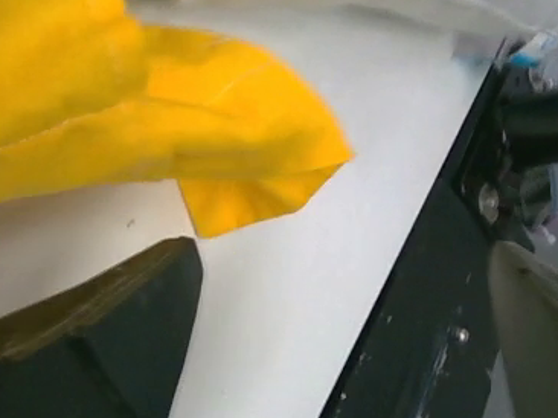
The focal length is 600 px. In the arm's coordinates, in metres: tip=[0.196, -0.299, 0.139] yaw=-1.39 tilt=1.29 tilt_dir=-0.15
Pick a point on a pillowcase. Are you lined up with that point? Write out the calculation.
Pillowcase: at (20, 41)
Where the gripper would land if it went straight down: (101, 278)
Gap right in the picture ≈ -0.070 m
Gap up in the picture ≈ 0.041 m
Picture right, in the arm's axes = (cos(yaw), sin(yaw)) = (cos(-1.39), sin(-1.39)) = (0.180, -0.984)
Picture up, in the arm's axes = (-sin(yaw), cos(yaw)) = (0.984, 0.180)
Move = gap right * picture right + gap up * picture up = -0.070 * (0.180, -0.984) + 0.041 * (0.984, 0.180) = (0.028, 0.076) m
Target = tip + move = (0.196, -0.299) + (0.028, 0.076) = (0.224, -0.223) m
Length of the move = sqrt(0.028^2 + 0.076^2) = 0.081 m
Lined up (within 0.02 m)? 0.081 >= 0.02, so no
